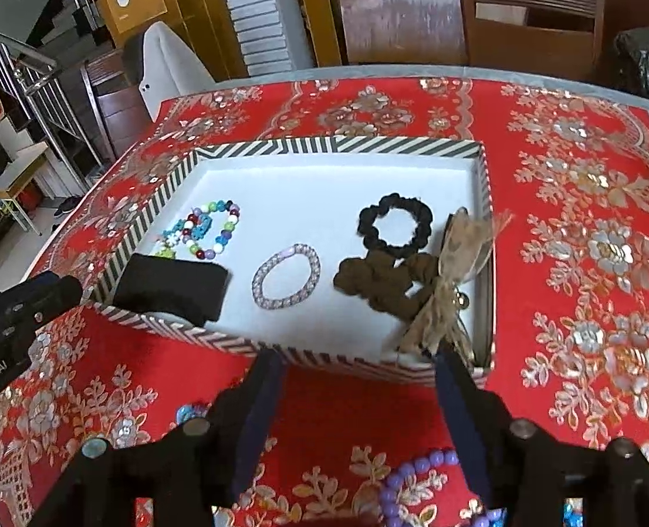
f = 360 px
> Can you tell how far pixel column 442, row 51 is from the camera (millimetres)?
822 millimetres
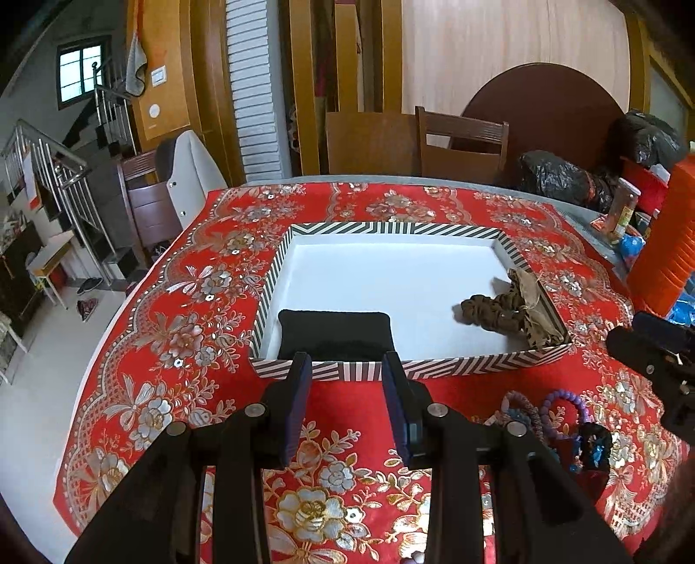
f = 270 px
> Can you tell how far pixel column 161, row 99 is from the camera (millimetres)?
714 millimetres
